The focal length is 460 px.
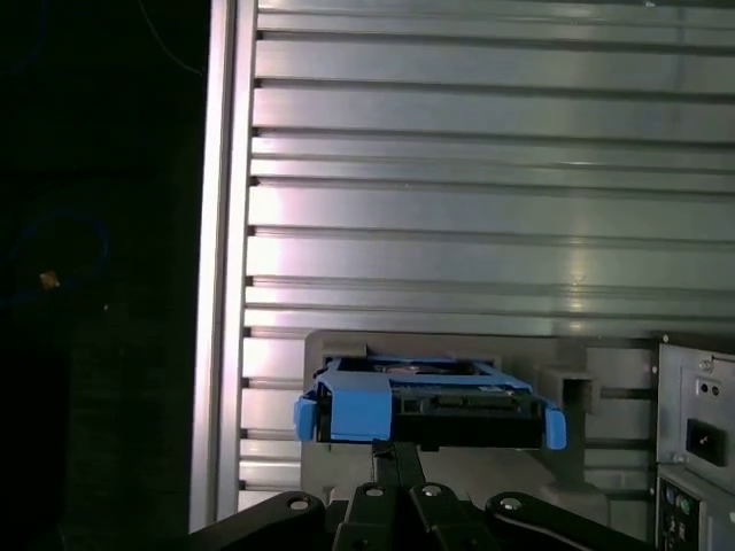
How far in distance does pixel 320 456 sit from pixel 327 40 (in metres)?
0.327

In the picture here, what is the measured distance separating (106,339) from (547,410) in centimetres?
121.0

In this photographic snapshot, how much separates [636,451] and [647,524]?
0.185 feet

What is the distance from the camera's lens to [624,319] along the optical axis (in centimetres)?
35.8

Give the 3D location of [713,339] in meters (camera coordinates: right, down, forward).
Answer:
(0.241, 0.041, 0.313)

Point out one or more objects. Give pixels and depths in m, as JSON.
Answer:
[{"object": "grey holder", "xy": [574, 383], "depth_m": 0.329}, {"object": "disk", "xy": [459, 404], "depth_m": 0.202}]

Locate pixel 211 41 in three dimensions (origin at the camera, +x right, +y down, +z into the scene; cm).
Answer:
(-12.5, -19.2, 36.1)

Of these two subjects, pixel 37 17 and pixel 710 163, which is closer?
pixel 710 163

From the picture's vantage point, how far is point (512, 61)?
362mm

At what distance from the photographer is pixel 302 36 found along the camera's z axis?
1.193 feet

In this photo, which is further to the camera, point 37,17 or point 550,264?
point 37,17

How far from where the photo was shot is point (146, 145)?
116.0 cm

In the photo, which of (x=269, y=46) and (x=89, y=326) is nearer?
(x=269, y=46)

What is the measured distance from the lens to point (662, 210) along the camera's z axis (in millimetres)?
361

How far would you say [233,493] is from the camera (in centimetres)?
35.1

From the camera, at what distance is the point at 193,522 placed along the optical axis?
1.144ft

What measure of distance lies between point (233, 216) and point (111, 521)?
3.752 feet

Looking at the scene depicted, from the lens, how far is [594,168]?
361 millimetres
